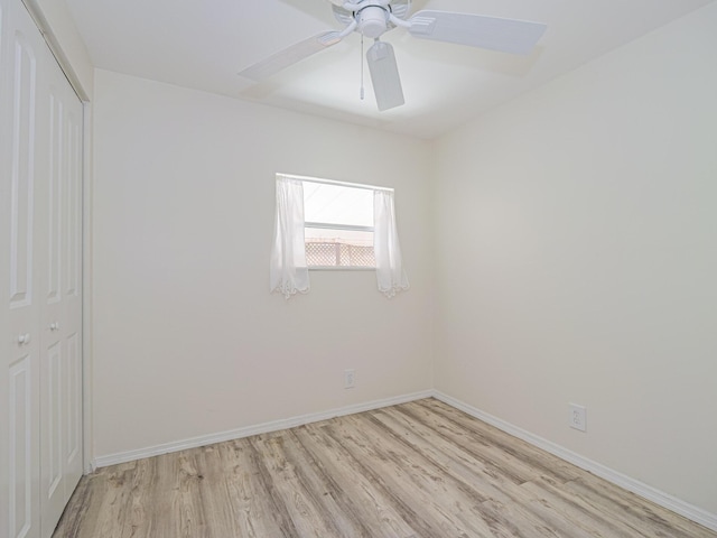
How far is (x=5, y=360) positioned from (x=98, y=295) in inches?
45.0

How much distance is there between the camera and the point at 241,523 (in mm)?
1714

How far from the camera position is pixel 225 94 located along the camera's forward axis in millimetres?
2562

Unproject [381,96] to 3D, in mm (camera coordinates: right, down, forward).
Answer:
(113, -846, 1801)

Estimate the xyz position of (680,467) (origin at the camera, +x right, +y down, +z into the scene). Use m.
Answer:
(1.57, 0.97, 1.79)

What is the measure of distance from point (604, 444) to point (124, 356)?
2.90 m

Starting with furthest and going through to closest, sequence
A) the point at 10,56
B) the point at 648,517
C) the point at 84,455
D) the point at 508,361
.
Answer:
the point at 508,361, the point at 84,455, the point at 648,517, the point at 10,56

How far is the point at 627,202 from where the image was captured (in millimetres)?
2000

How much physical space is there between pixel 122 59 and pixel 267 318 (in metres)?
1.83

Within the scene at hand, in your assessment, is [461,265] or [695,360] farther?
[461,265]

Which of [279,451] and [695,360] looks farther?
[279,451]

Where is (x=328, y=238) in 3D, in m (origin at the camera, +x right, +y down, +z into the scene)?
(-0.24, -0.25, 3.00)

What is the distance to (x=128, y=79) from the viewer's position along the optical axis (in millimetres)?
2299

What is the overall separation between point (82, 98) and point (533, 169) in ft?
9.27

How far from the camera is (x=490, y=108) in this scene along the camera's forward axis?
2797 mm

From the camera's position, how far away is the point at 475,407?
2984mm

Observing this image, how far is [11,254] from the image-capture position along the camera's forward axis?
4.05ft

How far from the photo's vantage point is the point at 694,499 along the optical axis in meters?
1.74

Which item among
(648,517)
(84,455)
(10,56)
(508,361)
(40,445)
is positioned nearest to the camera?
(10,56)

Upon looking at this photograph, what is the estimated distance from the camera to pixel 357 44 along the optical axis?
2.01m

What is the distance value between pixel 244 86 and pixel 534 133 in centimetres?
199

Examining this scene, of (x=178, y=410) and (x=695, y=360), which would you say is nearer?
(x=695, y=360)

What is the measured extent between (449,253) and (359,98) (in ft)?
4.93
